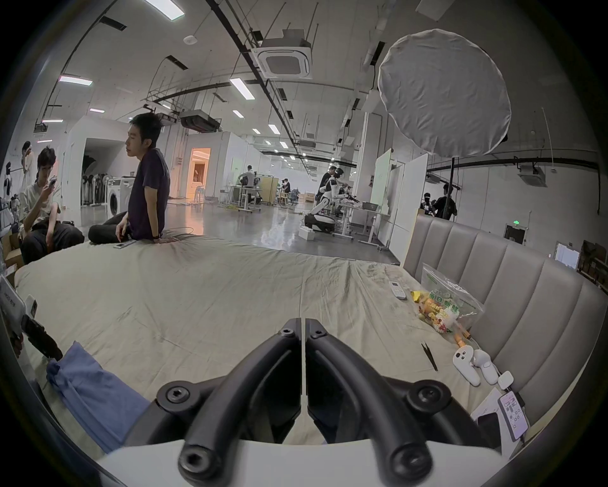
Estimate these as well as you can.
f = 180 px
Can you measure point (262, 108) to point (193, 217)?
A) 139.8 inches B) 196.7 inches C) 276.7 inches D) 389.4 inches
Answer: B) 196.7 inches
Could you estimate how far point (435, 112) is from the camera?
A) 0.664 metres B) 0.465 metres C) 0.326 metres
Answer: A) 0.664 metres
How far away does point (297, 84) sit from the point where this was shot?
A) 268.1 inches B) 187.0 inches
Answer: B) 187.0 inches
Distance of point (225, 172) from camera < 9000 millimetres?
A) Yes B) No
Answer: A) Yes
